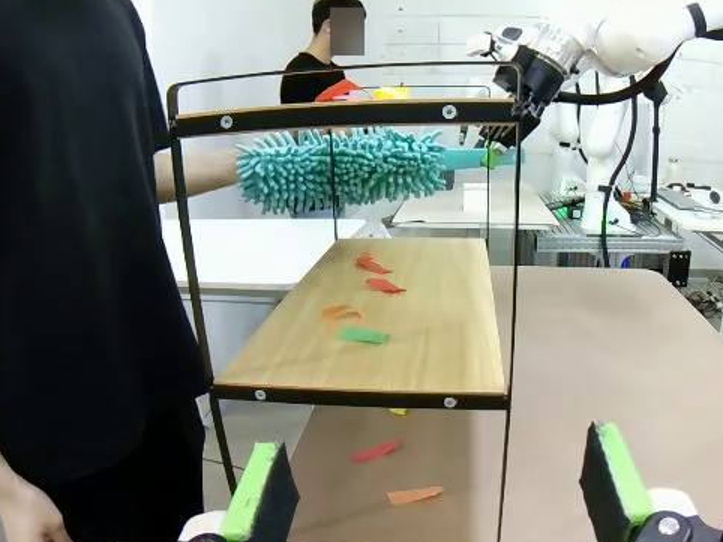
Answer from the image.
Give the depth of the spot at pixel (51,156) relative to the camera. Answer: 46.7 centimetres or so.
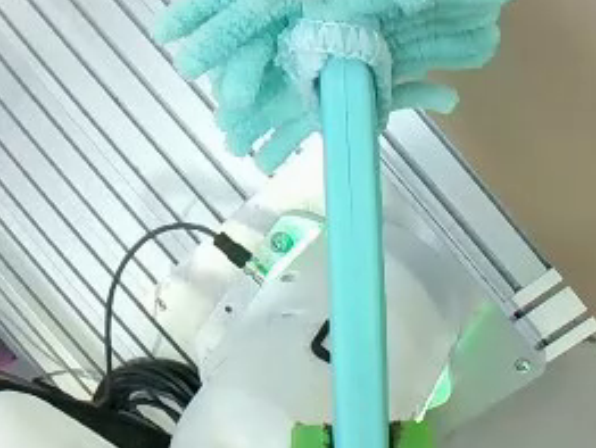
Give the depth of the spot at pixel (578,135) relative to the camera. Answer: 39.1 centimetres or so.
